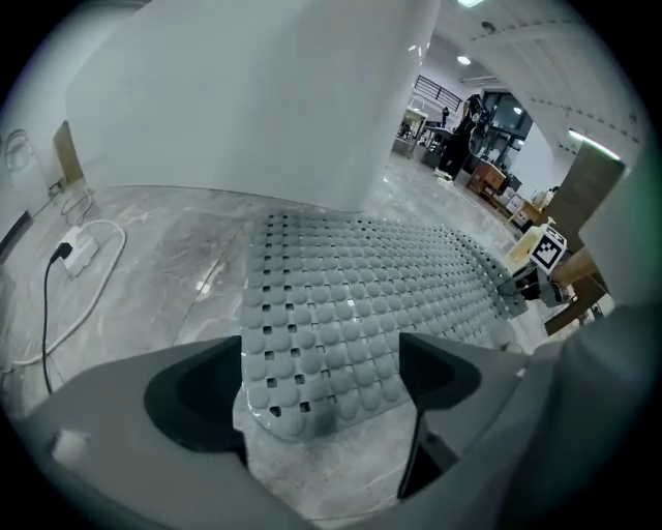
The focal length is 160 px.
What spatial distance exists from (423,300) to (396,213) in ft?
1.002

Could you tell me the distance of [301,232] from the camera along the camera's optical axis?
29.4cm

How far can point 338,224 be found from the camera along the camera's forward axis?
0.338 m

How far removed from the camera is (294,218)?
1.037ft

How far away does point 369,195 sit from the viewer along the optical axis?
378 millimetres

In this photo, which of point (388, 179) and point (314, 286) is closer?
point (314, 286)

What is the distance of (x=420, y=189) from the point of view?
0.767 meters

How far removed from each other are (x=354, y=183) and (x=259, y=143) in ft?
0.741

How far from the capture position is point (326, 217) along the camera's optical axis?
0.345m

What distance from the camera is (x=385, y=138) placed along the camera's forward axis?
0.261 m

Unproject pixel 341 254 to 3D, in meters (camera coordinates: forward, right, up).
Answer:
(0.278, 0.029, 0.015)

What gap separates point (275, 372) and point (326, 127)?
0.390m

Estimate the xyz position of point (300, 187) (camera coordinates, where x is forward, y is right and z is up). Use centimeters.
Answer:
(34.2, -5.8, 17.5)

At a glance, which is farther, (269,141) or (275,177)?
(275,177)

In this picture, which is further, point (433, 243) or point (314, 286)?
point (433, 243)

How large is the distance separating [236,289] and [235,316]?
0.039m

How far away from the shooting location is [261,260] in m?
0.232

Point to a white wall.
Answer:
(260,94)
